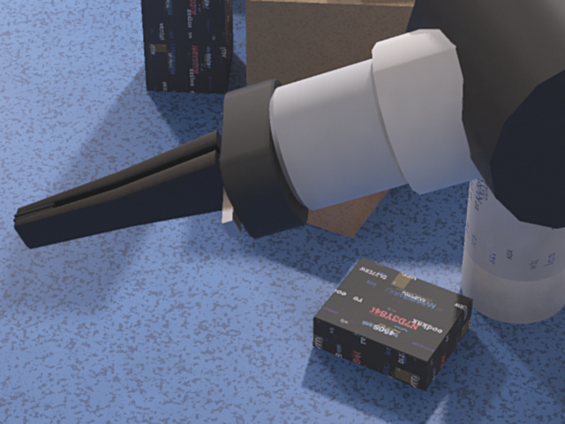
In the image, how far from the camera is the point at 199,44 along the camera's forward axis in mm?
1359

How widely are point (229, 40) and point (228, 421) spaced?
39.0cm

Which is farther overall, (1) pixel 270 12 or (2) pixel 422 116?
(1) pixel 270 12

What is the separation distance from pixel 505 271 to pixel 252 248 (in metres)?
0.193

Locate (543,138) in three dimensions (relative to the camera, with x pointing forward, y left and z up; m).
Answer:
(0.738, -0.112, 0.032)

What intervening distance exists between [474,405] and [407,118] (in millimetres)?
407

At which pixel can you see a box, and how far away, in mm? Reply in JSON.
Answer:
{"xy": [392, 323], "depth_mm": 1149}

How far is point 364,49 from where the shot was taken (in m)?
1.300

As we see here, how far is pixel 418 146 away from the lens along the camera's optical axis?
770mm

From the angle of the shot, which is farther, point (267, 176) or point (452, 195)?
point (452, 195)

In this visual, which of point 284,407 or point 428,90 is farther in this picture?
point 284,407

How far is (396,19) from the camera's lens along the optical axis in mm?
1281

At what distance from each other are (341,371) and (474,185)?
15.3cm

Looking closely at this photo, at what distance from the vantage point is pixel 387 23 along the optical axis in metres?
1.284

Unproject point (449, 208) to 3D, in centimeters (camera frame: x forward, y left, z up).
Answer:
(128.2, -12.5, 0.2)

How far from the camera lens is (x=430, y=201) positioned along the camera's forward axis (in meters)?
1.288

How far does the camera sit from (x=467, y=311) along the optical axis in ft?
3.825

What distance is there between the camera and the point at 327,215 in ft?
4.112
